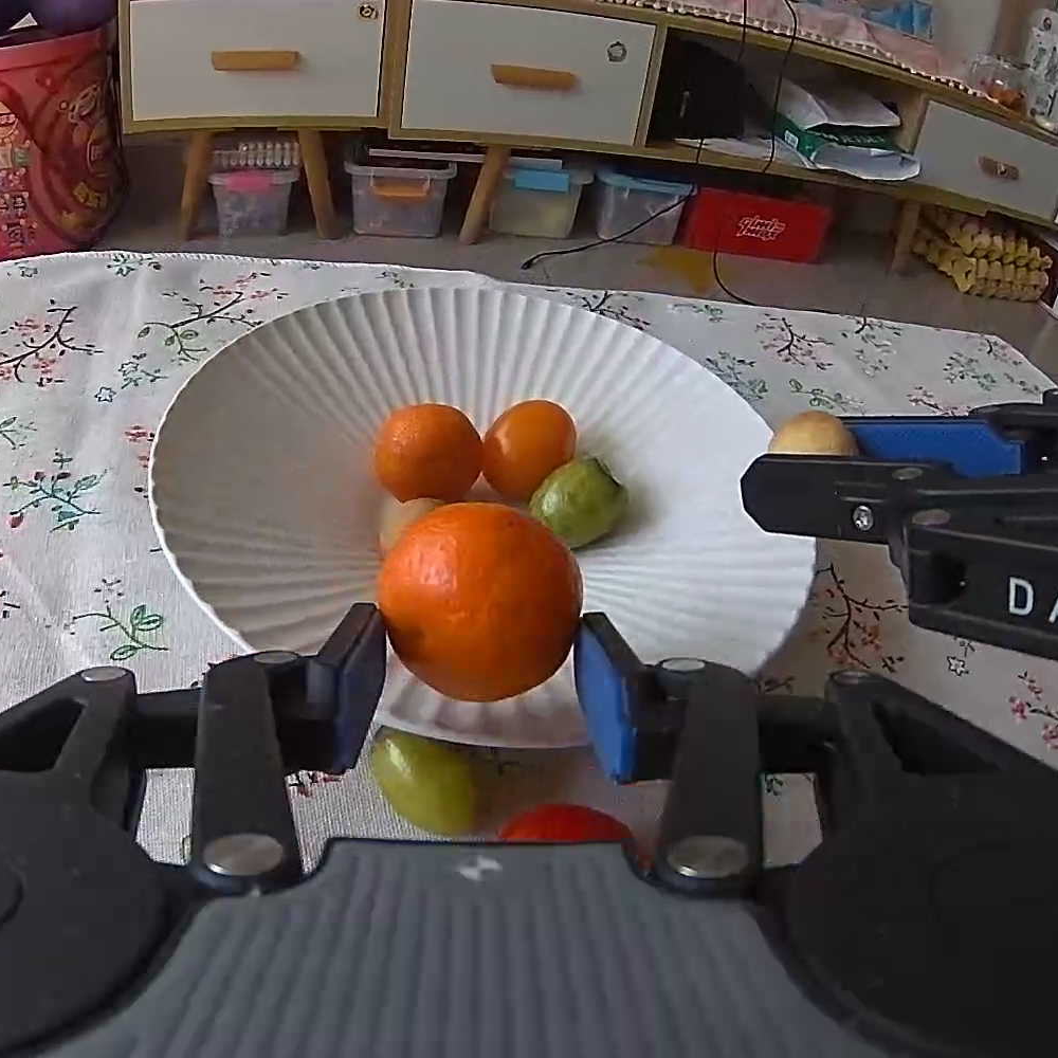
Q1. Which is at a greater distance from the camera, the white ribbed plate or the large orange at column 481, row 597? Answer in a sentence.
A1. Of the two, the white ribbed plate and the large orange at column 481, row 597, the farther is the white ribbed plate.

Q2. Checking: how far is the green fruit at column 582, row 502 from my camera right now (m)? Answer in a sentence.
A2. The estimated depth of the green fruit at column 582, row 502 from the camera is 0.254 metres.

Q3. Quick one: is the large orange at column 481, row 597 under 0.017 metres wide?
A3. No.

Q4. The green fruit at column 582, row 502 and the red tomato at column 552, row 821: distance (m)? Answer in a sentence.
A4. As the crow flies, the green fruit at column 582, row 502 to the red tomato at column 552, row 821 is 0.112 metres.

